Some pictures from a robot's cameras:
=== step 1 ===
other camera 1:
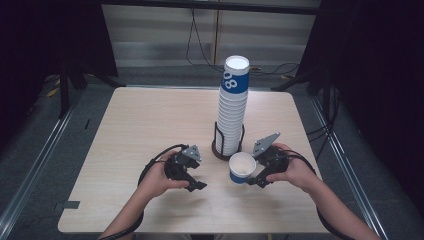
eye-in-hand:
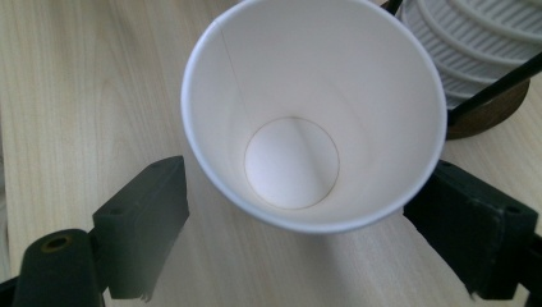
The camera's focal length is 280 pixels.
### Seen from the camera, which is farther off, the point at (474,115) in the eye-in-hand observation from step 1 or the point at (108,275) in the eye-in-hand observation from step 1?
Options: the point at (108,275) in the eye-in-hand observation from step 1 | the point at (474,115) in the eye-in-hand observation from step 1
the point at (474,115) in the eye-in-hand observation from step 1

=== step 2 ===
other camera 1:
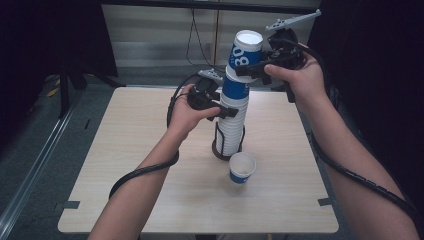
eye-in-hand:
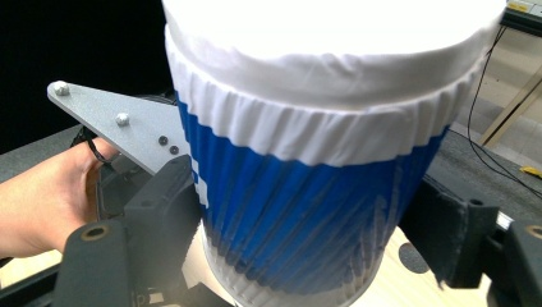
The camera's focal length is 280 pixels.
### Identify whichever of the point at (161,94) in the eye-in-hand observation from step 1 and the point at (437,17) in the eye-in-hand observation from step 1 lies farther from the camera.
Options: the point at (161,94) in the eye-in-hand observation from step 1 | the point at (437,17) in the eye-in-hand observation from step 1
the point at (161,94) in the eye-in-hand observation from step 1

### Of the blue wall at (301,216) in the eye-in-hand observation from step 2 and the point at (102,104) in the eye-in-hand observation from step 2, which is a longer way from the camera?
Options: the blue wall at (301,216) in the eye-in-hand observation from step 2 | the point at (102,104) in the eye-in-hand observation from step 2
the point at (102,104) in the eye-in-hand observation from step 2

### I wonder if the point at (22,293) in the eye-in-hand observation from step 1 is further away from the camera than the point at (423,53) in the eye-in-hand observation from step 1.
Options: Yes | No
No

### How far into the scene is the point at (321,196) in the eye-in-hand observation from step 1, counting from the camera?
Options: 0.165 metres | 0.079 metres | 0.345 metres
0.165 metres

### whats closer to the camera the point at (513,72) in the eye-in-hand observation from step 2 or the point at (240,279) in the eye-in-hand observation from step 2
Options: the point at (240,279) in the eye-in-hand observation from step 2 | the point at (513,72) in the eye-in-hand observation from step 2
the point at (240,279) in the eye-in-hand observation from step 2

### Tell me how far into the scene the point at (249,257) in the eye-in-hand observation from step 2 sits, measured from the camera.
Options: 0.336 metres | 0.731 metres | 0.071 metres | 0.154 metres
0.071 metres

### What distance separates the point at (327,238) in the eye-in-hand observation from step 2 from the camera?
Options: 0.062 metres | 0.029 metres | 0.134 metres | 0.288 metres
0.062 metres

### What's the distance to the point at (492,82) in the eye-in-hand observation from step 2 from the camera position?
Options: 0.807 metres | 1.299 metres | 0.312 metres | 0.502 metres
1.299 metres

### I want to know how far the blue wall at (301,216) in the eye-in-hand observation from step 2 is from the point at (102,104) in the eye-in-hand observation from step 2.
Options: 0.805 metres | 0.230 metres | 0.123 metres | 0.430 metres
0.123 metres

